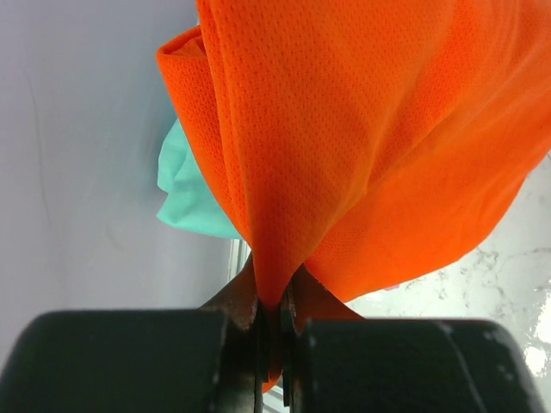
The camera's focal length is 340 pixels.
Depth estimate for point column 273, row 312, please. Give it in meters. It's about 0.087 meters away.
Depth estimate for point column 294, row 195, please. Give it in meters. It's about 0.094 meters away.
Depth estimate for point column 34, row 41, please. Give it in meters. It's about 0.206 meters away.
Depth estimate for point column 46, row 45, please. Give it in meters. It's about 0.213 meters away.
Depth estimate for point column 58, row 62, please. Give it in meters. It's about 0.222 meters away.
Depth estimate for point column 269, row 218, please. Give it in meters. It's about 0.094 meters away.
